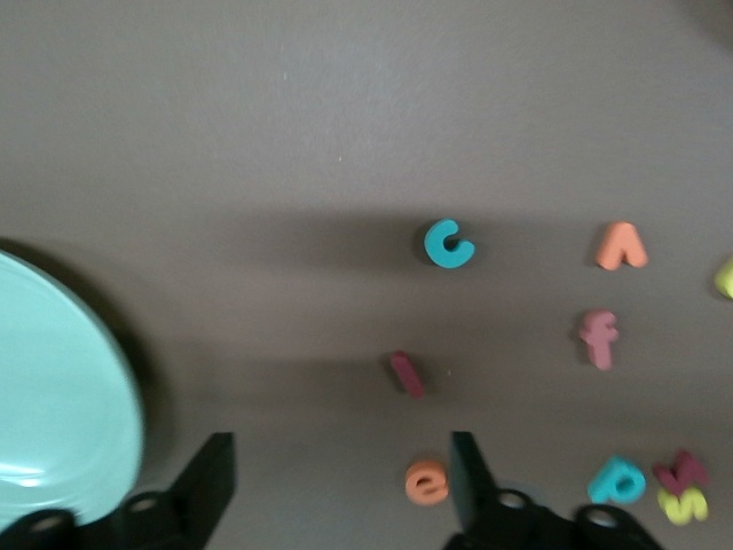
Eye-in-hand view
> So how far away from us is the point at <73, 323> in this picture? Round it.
0.24 metres
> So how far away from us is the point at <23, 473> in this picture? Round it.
0.27 metres
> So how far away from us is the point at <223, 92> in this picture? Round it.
0.22 metres
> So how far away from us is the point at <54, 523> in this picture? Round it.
0.10 metres
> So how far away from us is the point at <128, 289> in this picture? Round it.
0.24 metres
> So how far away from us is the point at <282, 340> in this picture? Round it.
0.25 metres
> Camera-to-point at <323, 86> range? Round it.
0.22 metres
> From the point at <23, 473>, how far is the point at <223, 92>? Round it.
0.26 metres
